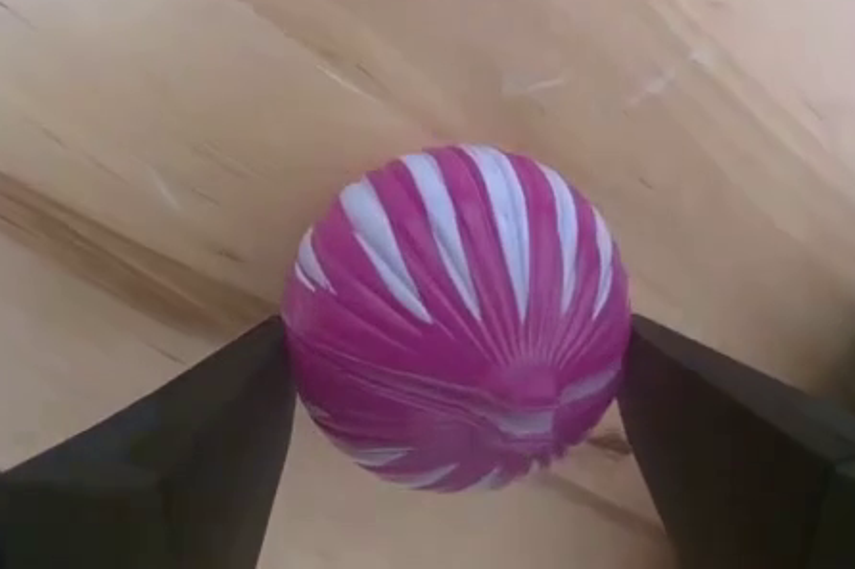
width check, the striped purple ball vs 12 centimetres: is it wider nope
